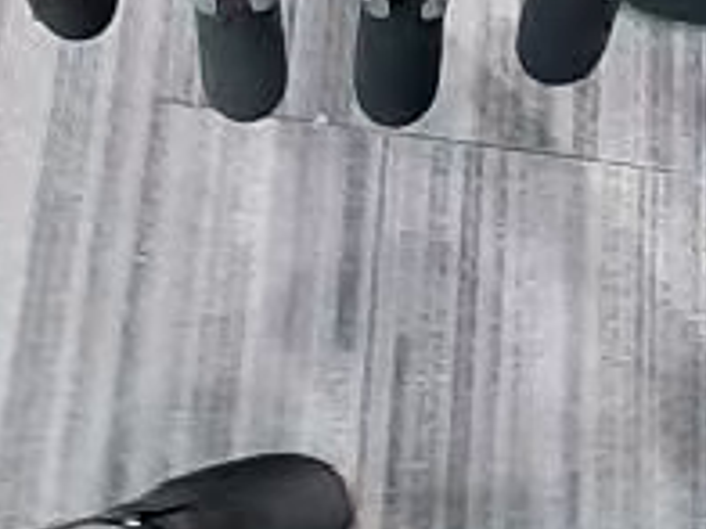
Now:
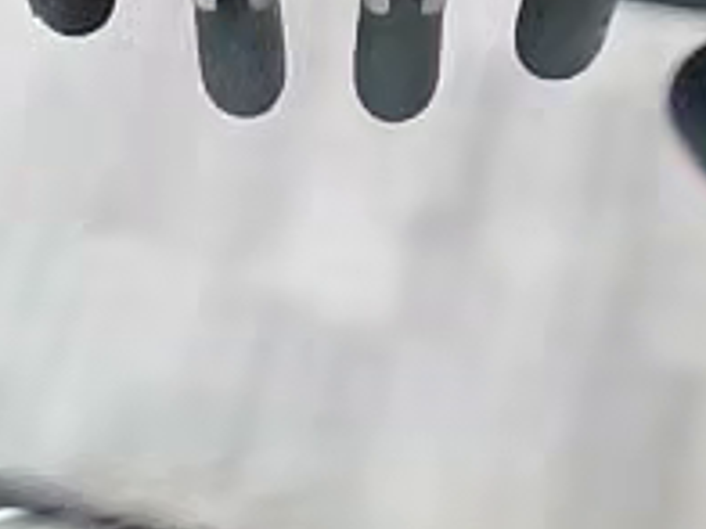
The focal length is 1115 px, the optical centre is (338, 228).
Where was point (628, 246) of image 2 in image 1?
out of view
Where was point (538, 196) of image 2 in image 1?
out of view
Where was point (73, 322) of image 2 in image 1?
[263, 227]
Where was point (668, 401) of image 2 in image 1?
out of view
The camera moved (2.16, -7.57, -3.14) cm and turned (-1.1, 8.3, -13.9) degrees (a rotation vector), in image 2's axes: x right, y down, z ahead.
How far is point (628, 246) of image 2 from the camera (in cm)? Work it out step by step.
In image 1: out of view, so can't triangulate
Depth by eye ≈ 69.6 cm
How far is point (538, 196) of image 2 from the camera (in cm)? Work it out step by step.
In image 1: out of view, so can't triangulate
Depth by eye ≈ 67.6 cm
